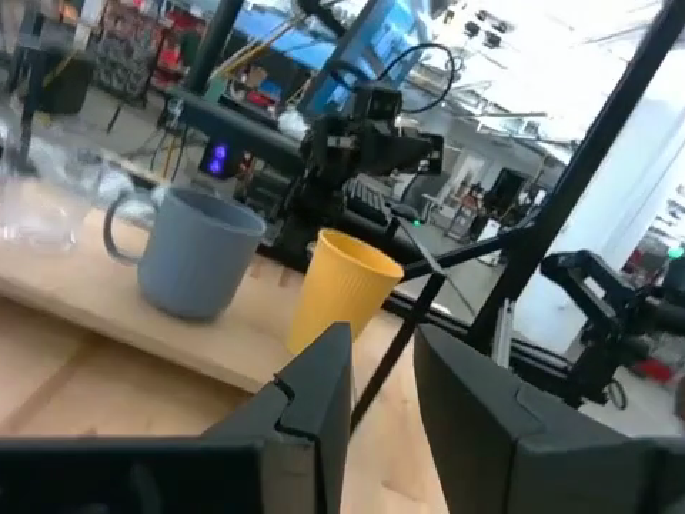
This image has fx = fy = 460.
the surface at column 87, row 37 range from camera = 4180 mm
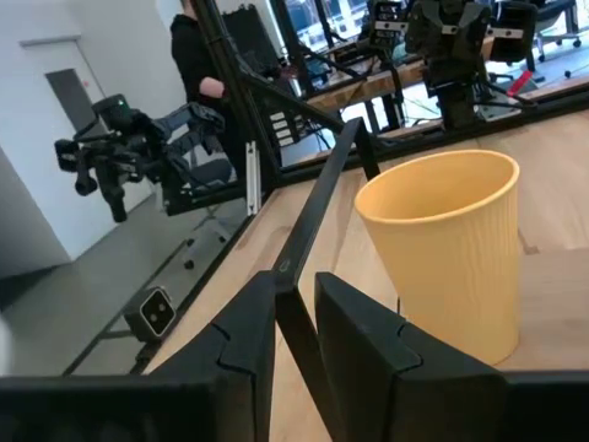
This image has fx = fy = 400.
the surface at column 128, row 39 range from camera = 4061 mm
